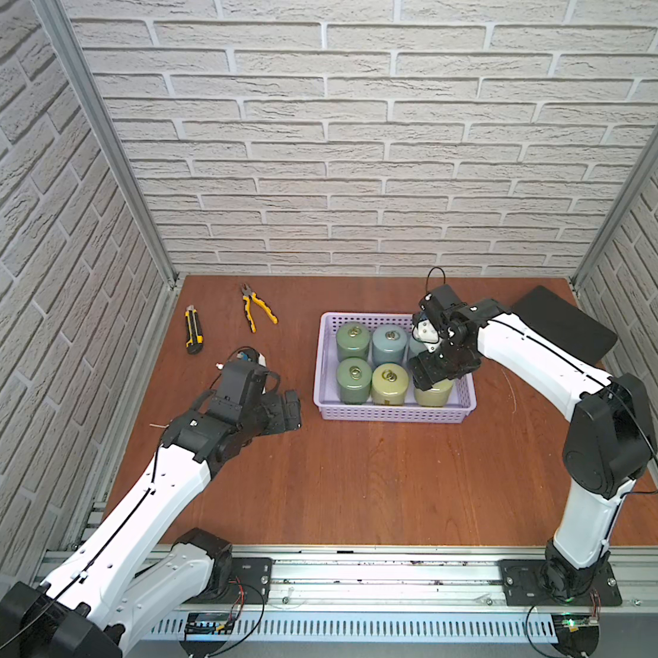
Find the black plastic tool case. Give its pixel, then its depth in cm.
(569, 320), 107.1 cm
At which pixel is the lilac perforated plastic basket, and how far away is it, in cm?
(364, 373), 92.9 cm
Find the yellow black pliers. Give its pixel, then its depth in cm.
(249, 296), 116.3 cm
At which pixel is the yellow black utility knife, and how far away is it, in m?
(194, 341), 1.068 m
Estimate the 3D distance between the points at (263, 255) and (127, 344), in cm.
41.7
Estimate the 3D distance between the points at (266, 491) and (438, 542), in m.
0.35
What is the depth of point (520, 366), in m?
0.59
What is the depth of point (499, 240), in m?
1.17
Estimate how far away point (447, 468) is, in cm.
89.1
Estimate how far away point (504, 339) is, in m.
0.60
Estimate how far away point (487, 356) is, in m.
0.64
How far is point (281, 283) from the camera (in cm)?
122.0
